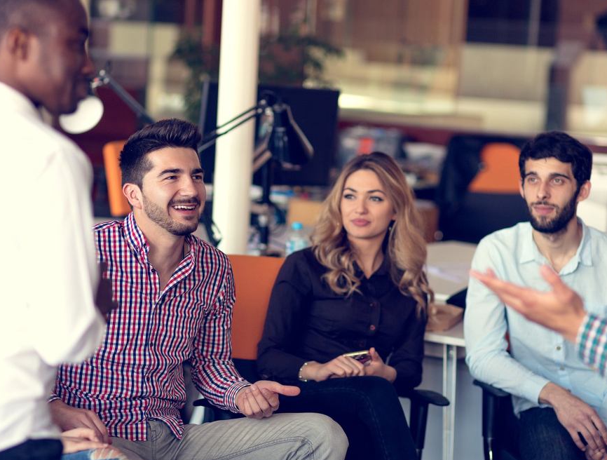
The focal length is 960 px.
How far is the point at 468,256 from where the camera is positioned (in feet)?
14.1

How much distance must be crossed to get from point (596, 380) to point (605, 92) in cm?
689

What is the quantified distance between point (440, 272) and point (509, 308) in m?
1.00

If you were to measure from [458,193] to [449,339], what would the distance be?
12.0 feet

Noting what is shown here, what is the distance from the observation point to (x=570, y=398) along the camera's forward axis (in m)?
2.72

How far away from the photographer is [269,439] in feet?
8.39

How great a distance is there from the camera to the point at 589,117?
9169 mm

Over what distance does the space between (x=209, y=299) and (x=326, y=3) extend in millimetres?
8780

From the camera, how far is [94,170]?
6.37 m

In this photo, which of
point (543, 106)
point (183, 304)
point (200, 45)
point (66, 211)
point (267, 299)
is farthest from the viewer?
point (543, 106)

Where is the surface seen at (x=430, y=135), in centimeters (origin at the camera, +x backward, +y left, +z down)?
(-922, -121, -90)

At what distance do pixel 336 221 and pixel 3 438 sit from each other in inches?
66.8

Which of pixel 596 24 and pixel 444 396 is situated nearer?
pixel 444 396

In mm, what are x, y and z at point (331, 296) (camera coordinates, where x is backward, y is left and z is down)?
(-3062, -90, 213)

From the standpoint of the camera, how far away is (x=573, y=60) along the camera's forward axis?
965 cm

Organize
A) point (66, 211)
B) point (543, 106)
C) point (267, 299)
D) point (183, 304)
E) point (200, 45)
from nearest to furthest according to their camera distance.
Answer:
point (66, 211)
point (183, 304)
point (267, 299)
point (200, 45)
point (543, 106)

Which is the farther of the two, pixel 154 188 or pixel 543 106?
pixel 543 106

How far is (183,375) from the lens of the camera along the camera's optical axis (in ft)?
9.36

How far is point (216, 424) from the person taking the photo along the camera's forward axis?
2622 mm

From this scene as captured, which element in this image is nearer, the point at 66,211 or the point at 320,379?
the point at 66,211

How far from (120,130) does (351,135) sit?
185 cm

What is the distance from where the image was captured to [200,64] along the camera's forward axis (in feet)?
22.1

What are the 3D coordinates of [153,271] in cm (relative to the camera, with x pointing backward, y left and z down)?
(-256, 40, 11)
